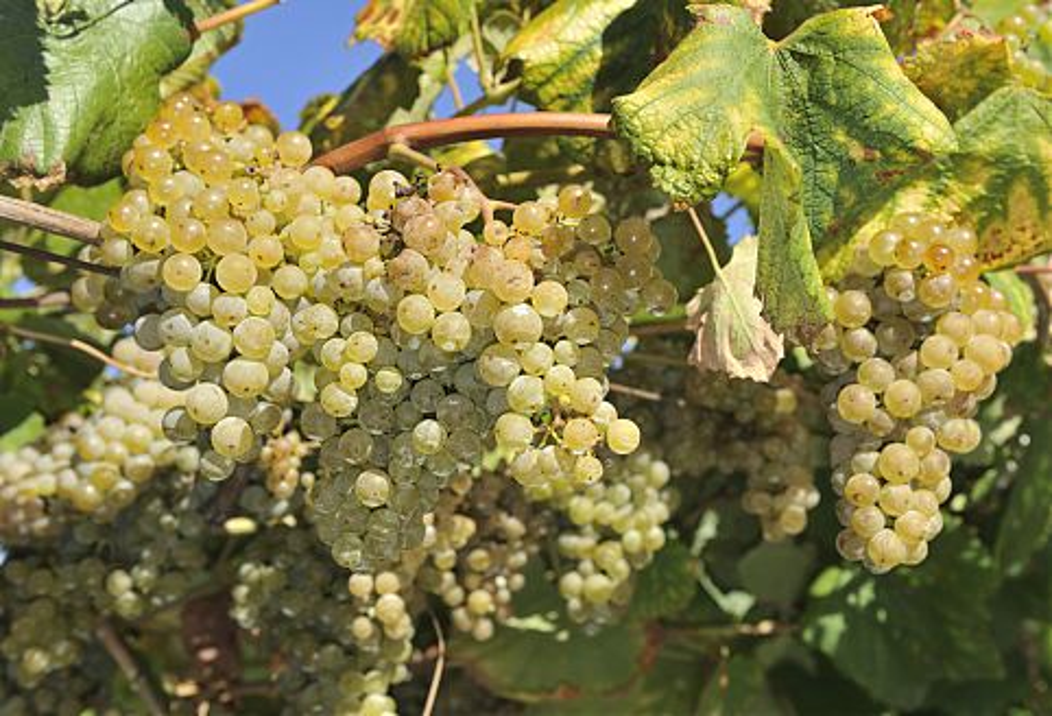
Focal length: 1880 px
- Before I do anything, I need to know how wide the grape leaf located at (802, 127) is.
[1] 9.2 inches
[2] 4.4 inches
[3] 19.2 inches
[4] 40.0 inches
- [2]
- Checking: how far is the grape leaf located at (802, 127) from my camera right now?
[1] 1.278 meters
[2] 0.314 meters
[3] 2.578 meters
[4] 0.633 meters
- [4]
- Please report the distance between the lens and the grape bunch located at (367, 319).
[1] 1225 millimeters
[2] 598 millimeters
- [2]
